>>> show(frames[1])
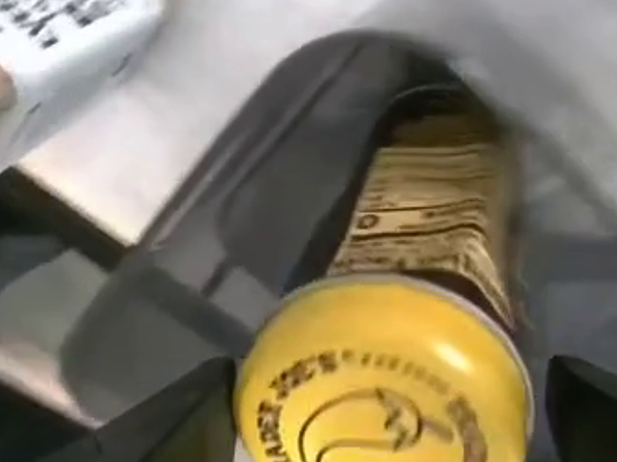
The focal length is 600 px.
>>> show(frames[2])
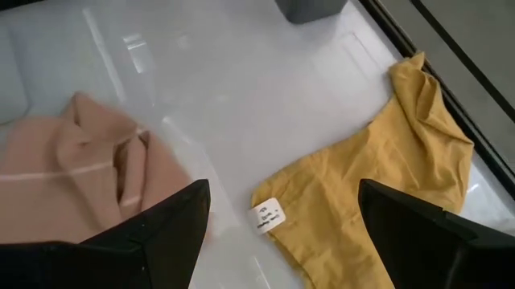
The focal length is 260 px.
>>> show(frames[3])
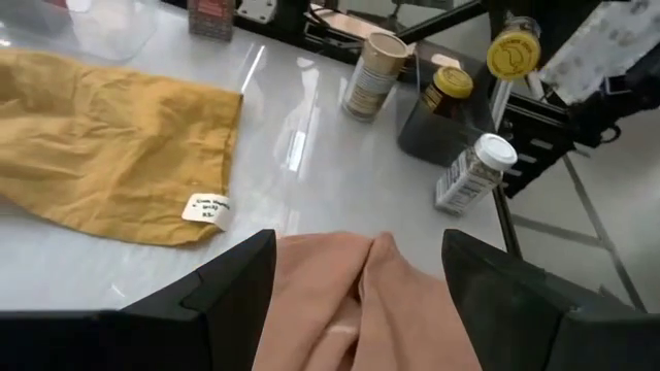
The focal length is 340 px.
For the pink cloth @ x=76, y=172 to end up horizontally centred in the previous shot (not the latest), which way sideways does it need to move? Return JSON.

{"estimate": "right"}

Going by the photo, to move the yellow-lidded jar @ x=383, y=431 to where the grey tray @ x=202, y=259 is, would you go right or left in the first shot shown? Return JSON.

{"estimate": "left"}

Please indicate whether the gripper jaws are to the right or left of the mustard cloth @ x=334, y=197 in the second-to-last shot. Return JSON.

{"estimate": "left"}

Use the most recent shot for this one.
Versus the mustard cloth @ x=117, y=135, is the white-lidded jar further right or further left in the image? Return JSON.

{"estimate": "right"}

